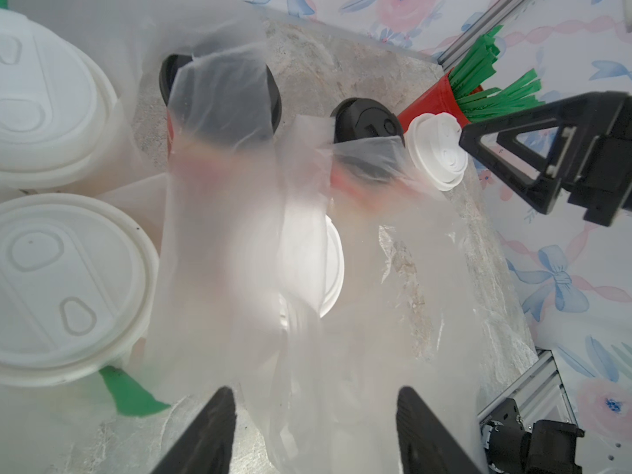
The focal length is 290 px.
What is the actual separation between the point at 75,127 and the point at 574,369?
91.6cm

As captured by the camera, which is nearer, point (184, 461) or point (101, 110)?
point (184, 461)

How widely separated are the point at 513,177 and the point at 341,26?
542mm

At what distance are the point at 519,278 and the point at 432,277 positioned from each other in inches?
13.35

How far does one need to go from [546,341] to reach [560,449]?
1.158 ft

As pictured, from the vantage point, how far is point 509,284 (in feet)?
2.135

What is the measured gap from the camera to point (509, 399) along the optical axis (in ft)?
1.804

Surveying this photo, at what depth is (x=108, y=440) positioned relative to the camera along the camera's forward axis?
0.884 ft

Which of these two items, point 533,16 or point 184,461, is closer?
point 184,461

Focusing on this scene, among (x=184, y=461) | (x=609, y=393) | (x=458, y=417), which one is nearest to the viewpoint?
(x=184, y=461)

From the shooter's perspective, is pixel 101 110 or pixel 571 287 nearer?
pixel 101 110

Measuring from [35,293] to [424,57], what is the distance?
83.2cm

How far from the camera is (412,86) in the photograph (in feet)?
2.136

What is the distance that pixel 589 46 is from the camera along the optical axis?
0.549 metres

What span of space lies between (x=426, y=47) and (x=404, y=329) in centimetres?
65.1

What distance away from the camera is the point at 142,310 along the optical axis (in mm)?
156

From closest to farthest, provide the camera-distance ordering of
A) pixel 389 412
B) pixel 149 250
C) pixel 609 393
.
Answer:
1. pixel 149 250
2. pixel 389 412
3. pixel 609 393

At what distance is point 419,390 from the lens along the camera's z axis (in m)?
0.453

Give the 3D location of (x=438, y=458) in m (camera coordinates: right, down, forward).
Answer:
(0.027, 0.046, 0.065)

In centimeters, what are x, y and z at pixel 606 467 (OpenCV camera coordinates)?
(36.2, 26.8, 35.8)

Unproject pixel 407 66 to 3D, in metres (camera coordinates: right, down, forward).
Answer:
(0.212, -0.367, 0.661)

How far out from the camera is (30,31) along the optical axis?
0.502 feet

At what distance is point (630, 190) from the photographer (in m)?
0.157
